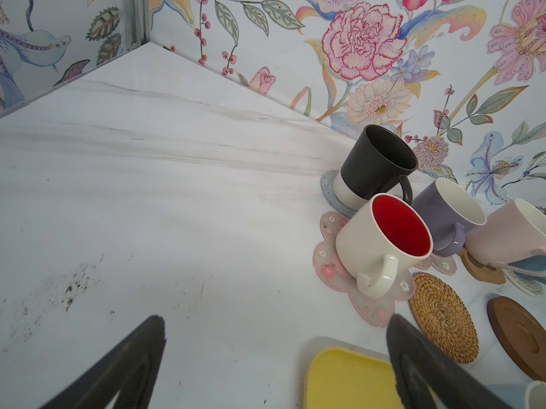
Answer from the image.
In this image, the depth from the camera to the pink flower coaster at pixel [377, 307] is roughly 11.4 inches.
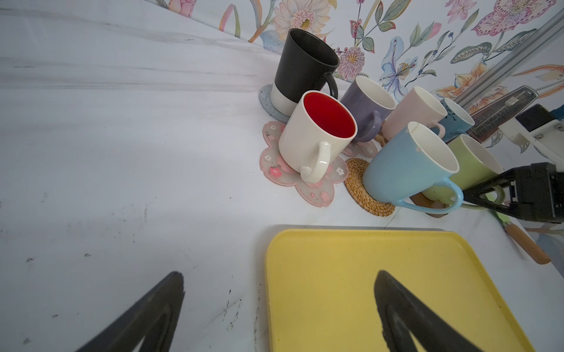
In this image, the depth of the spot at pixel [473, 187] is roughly 12.7 inches.
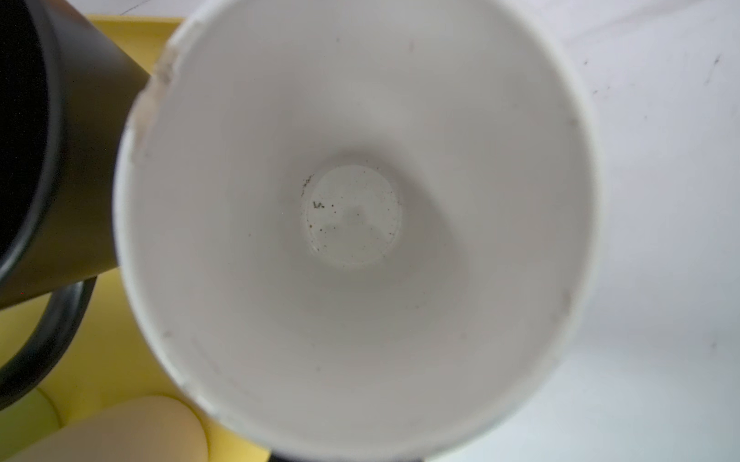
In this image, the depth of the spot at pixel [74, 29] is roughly 2.3 inches.
